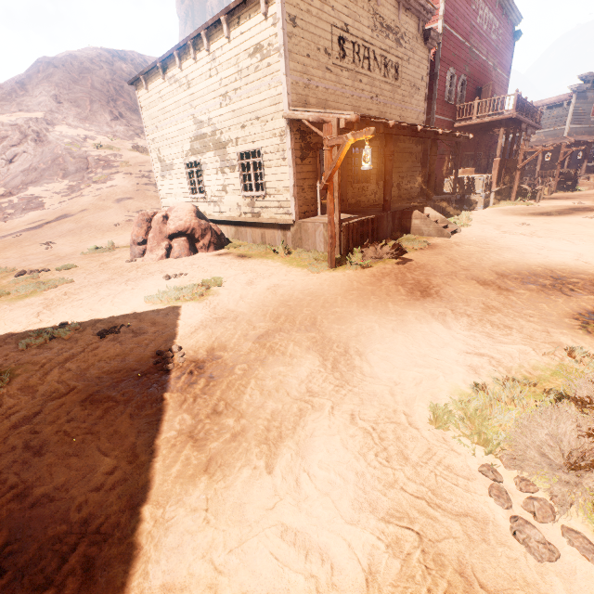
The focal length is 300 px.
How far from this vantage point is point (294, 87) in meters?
8.77

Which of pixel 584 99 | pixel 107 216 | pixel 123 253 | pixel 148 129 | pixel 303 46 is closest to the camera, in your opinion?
pixel 303 46

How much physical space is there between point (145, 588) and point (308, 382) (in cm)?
217

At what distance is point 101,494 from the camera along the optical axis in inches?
93.7

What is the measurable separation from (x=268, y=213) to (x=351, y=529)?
32.6ft

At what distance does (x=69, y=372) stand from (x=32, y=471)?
5.71 feet

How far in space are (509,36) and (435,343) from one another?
31.5 m

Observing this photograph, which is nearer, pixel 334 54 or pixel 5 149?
pixel 334 54

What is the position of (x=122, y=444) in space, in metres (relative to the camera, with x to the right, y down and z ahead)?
(-1.69, 1.42, 2.87)

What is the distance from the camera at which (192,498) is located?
7.48 ft

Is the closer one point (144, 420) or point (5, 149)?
point (144, 420)

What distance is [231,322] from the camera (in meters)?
5.23

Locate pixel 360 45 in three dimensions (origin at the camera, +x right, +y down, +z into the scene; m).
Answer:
(2.25, -8.90, 10.49)

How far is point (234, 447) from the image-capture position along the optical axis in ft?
8.97

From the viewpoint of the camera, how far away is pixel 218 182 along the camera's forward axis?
12141 mm

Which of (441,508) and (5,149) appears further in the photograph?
(5,149)

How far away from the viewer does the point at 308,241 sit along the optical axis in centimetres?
978

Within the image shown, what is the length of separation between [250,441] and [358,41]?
13074 mm

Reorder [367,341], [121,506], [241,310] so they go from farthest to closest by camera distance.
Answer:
1. [241,310]
2. [367,341]
3. [121,506]

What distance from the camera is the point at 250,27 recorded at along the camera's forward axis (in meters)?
8.74

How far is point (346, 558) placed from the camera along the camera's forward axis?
183 centimetres

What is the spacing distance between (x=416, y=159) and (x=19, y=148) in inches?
1529

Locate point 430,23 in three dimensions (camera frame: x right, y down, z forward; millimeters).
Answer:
(6734, -13819, 15016)
